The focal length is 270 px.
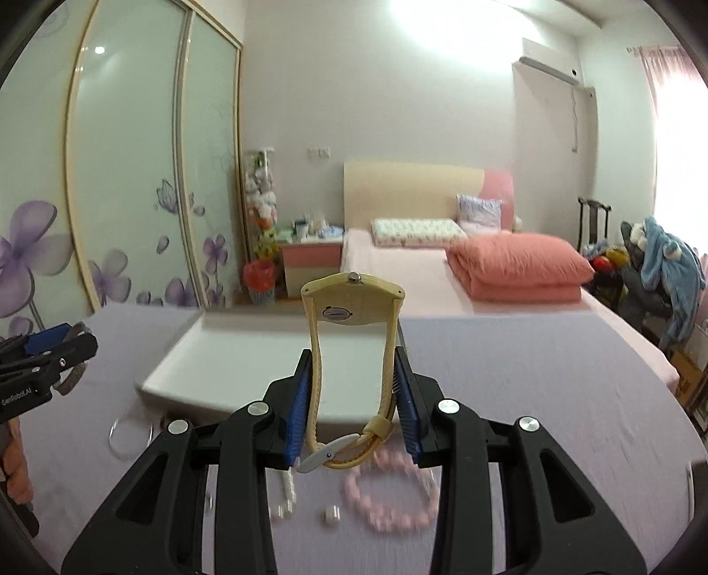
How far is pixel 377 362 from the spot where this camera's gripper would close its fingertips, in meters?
0.23

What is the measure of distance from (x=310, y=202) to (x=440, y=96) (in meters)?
1.46

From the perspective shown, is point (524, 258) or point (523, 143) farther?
point (523, 143)

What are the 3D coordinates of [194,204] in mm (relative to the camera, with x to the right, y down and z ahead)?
(-988, -511, 1432)

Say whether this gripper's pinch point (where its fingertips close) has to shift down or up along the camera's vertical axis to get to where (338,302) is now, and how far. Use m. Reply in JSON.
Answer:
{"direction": "up", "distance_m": 0.030}

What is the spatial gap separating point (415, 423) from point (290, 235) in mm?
2105

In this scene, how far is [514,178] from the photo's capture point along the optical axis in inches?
80.56

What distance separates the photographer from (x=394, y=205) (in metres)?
2.12

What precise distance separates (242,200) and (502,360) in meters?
2.29

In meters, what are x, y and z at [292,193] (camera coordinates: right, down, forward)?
(-0.509, -0.783, 2.158)

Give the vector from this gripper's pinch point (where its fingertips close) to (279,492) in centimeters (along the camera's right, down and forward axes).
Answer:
(-6.5, 14.3, 5.3)

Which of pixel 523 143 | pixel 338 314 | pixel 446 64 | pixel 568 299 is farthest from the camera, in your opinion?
pixel 523 143

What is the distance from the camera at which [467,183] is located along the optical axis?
2028 millimetres

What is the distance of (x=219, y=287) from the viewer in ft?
6.00

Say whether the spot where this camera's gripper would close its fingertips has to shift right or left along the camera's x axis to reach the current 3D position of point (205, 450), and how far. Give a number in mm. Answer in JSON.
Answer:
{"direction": "left", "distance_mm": 42}

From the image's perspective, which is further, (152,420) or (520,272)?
(520,272)

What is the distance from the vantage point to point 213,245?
1.73 metres

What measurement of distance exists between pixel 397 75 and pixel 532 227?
186.9cm

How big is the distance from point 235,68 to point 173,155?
3.932 ft

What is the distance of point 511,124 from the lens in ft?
6.05

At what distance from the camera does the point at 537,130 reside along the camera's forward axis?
6.025 feet

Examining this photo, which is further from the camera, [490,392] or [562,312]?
[562,312]

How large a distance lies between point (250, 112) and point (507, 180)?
7.560ft

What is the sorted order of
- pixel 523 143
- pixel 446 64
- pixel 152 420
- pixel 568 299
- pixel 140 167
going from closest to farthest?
pixel 152 420 < pixel 140 167 < pixel 568 299 < pixel 446 64 < pixel 523 143

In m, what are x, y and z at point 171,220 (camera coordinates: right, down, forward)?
(-1.019, -0.375, 1.250)

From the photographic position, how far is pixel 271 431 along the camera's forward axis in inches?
2.59

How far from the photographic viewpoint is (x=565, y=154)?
189.4 cm
